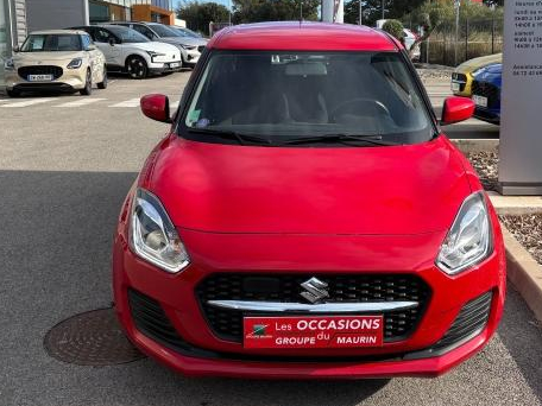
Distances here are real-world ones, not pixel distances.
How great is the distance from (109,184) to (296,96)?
3627 millimetres

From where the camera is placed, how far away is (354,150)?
3.74 m

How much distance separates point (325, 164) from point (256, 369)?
42.8 inches

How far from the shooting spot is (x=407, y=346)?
2968 mm

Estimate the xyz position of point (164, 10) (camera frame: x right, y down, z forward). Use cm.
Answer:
(-897, -1630, 6005)

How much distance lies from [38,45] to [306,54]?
1478cm

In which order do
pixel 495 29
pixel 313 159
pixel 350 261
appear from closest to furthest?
pixel 350 261
pixel 313 159
pixel 495 29

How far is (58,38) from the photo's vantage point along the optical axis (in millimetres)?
17660

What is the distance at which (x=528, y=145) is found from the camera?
6211 mm

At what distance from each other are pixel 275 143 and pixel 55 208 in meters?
3.24

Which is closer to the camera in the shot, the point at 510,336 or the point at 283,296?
the point at 283,296

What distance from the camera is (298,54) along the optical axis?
437 cm

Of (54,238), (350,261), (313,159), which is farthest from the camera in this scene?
(54,238)

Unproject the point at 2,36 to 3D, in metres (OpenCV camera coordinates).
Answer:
(-7.96, -4.97, 21.38)

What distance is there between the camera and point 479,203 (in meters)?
3.39

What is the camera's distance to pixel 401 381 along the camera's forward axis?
3429 mm

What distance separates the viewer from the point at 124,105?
15.0 m

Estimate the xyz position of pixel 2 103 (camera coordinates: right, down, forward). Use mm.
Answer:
(-5882, -2190, 15912)

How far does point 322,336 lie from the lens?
2.88 meters

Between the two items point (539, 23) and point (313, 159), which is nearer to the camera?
point (313, 159)

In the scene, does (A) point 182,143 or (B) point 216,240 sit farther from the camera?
(A) point 182,143

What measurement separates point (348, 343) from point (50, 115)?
11434 mm

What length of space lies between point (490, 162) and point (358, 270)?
5.63m
